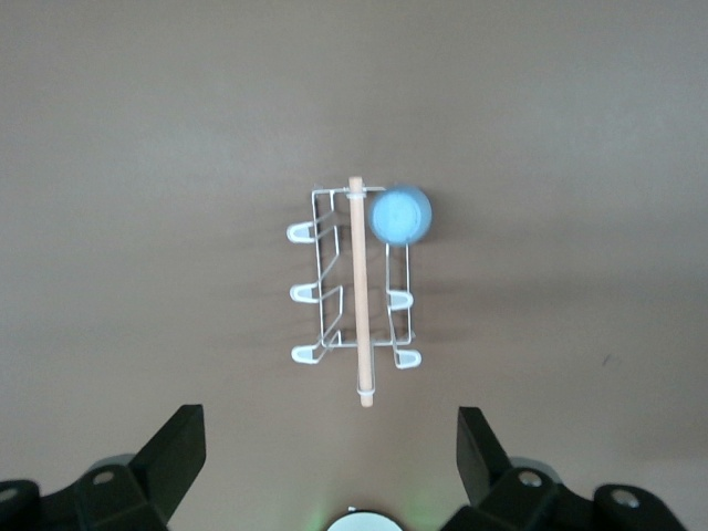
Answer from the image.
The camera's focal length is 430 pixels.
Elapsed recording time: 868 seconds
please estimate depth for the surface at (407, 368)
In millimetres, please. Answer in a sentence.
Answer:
That's 657 millimetres.
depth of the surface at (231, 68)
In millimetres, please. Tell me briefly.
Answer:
Maybe 578 millimetres.
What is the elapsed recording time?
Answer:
868 seconds
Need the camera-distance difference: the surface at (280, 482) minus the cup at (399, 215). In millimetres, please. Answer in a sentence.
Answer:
The gap is 255 millimetres.
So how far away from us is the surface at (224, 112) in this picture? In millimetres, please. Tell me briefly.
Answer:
590 millimetres.
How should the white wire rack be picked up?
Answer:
Gently, by its central handle
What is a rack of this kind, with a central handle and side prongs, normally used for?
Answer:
It is normally used to hold cups or glasses while they dry or are carried.
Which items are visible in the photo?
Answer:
A white wire rack with a wooden rod, a blue cup, and dark gripper fingers
